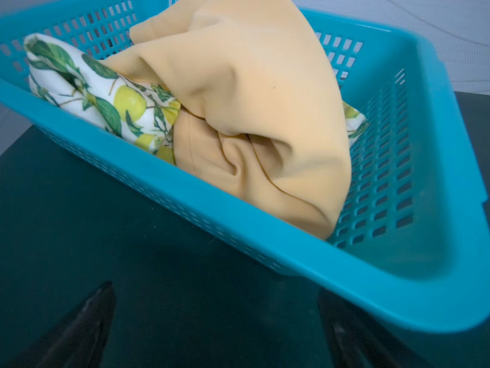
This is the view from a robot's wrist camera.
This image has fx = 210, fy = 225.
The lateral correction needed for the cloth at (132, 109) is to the left.
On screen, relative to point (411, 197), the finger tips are lower.
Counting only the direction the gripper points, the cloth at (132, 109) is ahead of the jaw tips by 69 millimeters.
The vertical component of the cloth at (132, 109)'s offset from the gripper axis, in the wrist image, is 66 millimeters up.
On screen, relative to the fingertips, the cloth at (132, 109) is higher.
